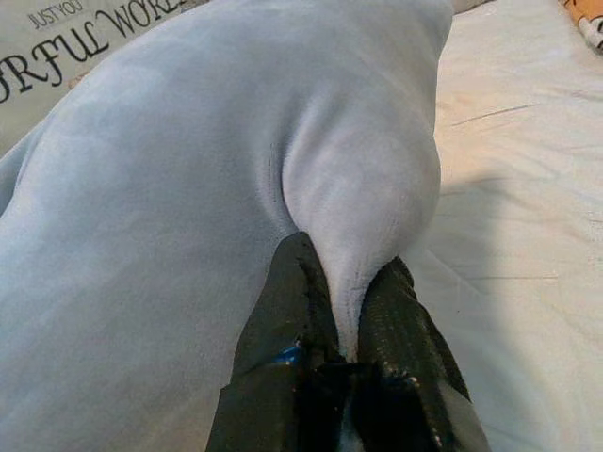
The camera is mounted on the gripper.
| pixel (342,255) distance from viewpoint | 7cm. |
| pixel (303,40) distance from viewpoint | 13cm. |
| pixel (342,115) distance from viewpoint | 11cm. |
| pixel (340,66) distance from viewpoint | 13cm. |
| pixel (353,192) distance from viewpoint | 8cm. |
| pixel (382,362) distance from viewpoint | 6cm. |
